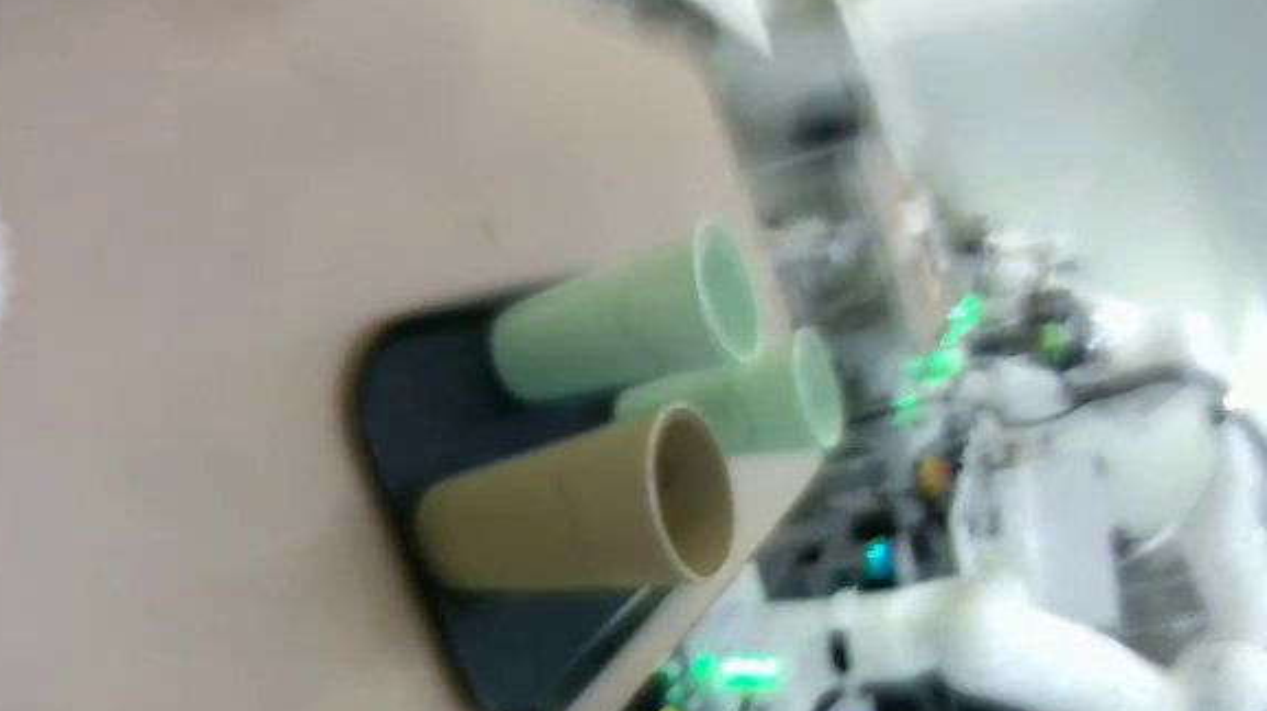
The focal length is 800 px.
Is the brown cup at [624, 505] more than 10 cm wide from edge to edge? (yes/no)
no

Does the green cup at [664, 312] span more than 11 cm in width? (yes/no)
no

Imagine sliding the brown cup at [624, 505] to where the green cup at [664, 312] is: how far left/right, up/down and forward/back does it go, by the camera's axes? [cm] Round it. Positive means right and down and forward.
[3, -10, 9]

